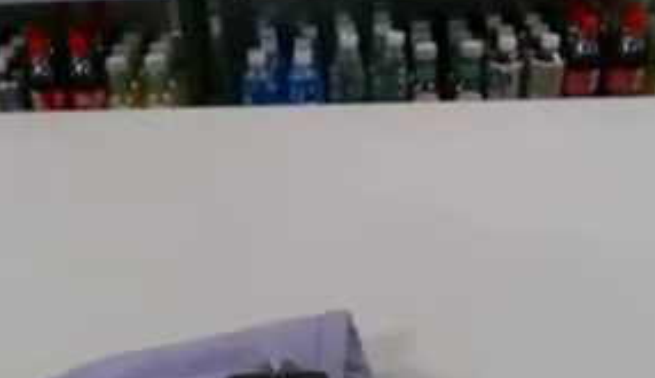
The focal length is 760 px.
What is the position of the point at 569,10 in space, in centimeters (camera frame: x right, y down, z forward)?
(44.9, -32.9, 147.6)

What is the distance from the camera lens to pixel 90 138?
52.4 cm

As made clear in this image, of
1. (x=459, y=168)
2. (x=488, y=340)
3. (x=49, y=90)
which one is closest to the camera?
(x=488, y=340)

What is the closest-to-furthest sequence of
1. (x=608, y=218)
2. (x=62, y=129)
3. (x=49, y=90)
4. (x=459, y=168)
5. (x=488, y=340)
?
1. (x=488, y=340)
2. (x=608, y=218)
3. (x=459, y=168)
4. (x=62, y=129)
5. (x=49, y=90)

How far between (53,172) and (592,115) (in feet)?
1.196

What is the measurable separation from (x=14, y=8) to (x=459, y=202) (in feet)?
4.411

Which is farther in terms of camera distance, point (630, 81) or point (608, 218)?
point (630, 81)

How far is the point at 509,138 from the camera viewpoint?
20.06 inches

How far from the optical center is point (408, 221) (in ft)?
1.386

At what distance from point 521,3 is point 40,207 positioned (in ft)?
4.197

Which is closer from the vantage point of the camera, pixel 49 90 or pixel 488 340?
pixel 488 340

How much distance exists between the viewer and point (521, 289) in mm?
365

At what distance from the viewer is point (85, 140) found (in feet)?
1.708

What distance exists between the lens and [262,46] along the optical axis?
1436 mm

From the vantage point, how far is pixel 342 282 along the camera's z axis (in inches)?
14.68

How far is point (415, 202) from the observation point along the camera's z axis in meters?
0.440

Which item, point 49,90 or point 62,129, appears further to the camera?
point 49,90

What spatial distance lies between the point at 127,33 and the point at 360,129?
107.6 centimetres

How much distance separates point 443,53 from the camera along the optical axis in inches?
58.06

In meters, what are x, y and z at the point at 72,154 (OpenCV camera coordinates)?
(-0.170, -0.022, 0.503)

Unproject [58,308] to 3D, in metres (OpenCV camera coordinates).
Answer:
(-0.131, 0.058, 0.359)

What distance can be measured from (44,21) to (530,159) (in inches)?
48.93

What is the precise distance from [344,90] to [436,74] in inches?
6.97
